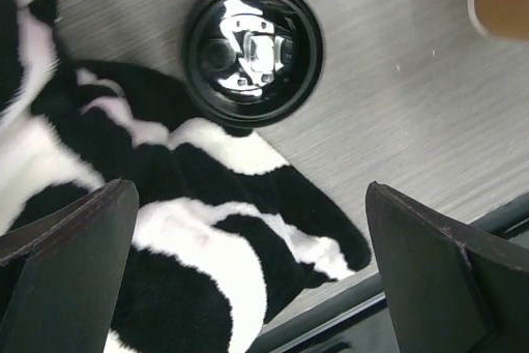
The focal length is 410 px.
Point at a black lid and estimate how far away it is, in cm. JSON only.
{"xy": [253, 45], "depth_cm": 26.0}
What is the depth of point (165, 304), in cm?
21.1
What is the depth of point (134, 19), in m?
0.293
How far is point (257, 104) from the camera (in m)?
0.270
